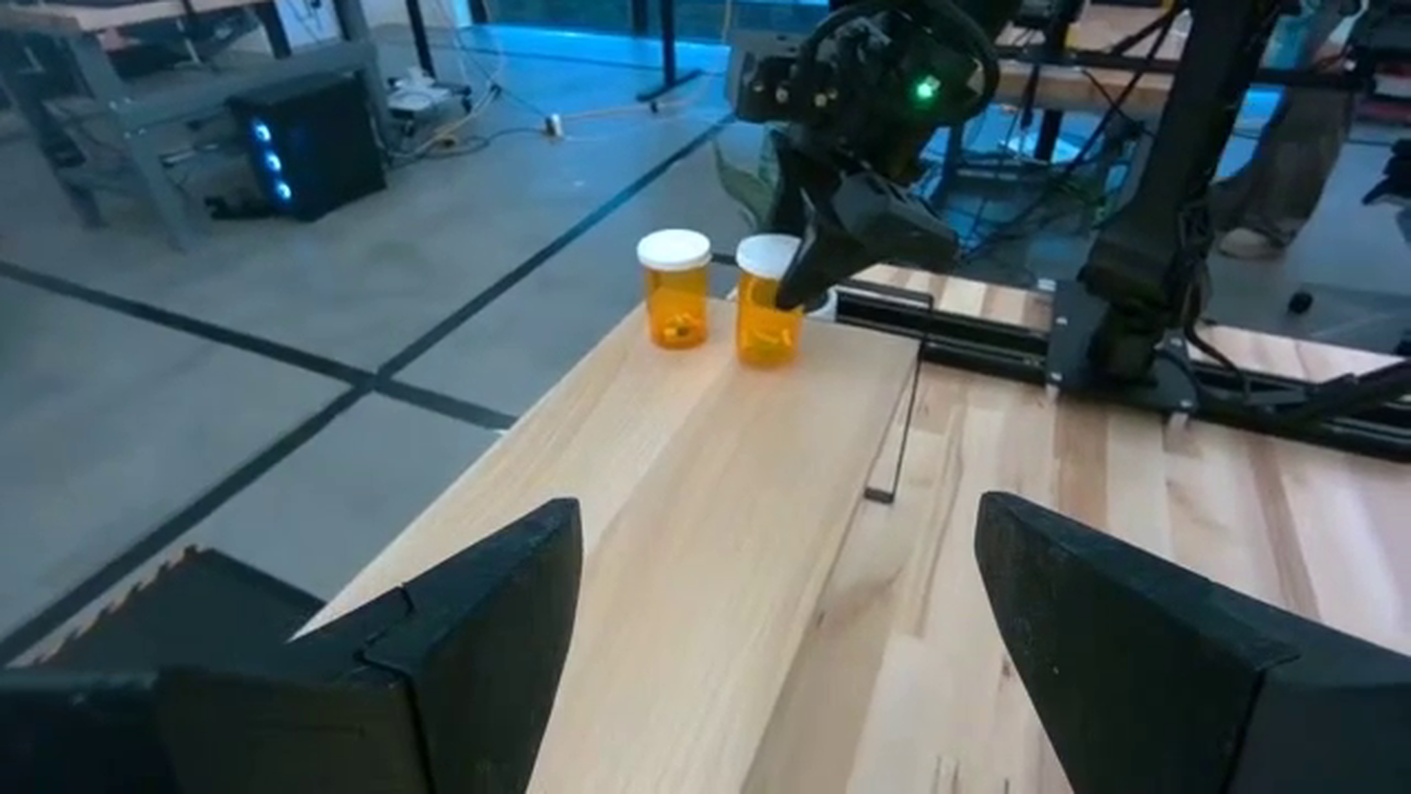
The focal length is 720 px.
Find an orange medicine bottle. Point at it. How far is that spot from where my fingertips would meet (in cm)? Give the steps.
Where the fingertips would meet: pixel (778, 529), depth ≈ 11.0 cm
Orange medicine bottle: pixel (673, 250), depth ≈ 43.7 cm
Forward = object depth - fingertip depth = 43.7 - 11.0 = 32.7 cm
Right of the fingertips ≈ -3.4 cm
Down from the fingertips ≈ -11.3 cm
Total distance = √(forward² + right² + down²) = √(32.7² + (-3.4)² + (-11.3)²) = 34.8 cm
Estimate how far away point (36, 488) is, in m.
1.769
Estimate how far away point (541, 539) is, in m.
0.088
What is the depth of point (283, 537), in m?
1.632
